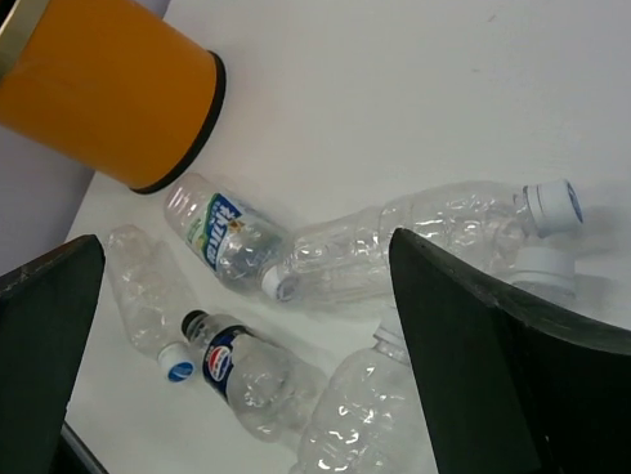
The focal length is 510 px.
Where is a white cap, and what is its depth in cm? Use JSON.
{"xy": [551, 200], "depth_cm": 28.9}
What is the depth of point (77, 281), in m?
0.129
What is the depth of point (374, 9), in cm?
54.0
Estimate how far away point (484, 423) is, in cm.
8.4
